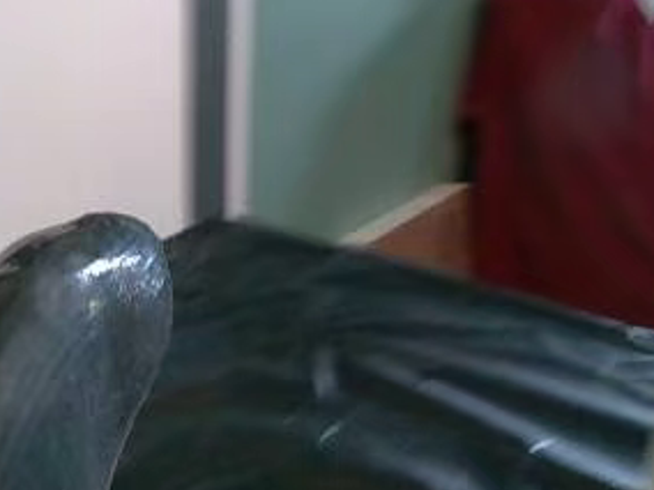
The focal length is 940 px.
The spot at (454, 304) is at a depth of 78.7 cm.
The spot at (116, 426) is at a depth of 8.6 cm.
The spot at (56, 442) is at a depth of 7.2 cm.
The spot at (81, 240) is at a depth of 8.6 cm.
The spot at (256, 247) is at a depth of 89.1 cm.
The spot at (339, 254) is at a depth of 87.5 cm.
